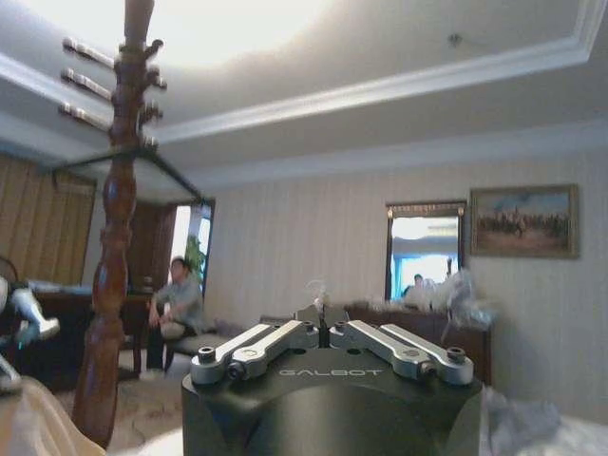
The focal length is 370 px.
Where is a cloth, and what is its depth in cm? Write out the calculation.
Location: (174, 294)
Edge pixels: (173, 283), (195, 332)
Apparent span = √((195 - 173)² + (332 - 283)²) = 54 px
Real span ≈ 56.7 cm
Depth = focal length × real span / apparent span = 370 × 56.7 / 54 = 388.5 cm
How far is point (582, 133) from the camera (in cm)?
305.2
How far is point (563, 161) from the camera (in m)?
3.09
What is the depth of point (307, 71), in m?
2.80
